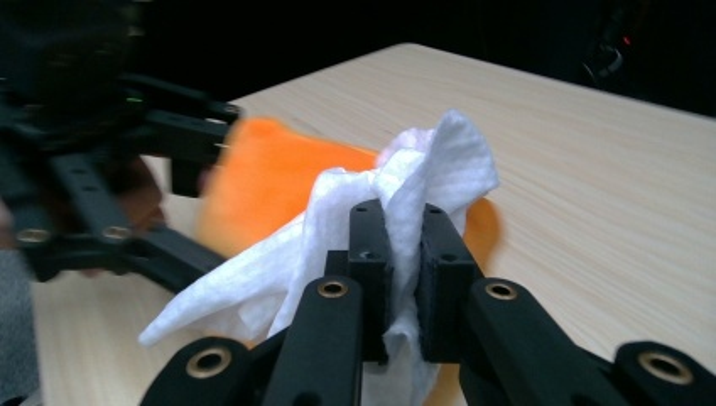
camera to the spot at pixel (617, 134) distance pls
Looks like 14.8 inches.
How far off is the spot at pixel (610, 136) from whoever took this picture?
14.8 inches or so.
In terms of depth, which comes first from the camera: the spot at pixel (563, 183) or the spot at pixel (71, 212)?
Should be the spot at pixel (71, 212).
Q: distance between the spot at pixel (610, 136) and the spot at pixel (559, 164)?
It's about 3.4 inches.
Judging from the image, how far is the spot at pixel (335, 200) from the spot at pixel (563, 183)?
Looks like 11.6 inches.
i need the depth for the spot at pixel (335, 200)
Estimated at 3.7 inches.
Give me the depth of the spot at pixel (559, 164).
Looks like 13.5 inches.
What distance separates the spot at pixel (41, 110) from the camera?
I'd say 5.8 inches.
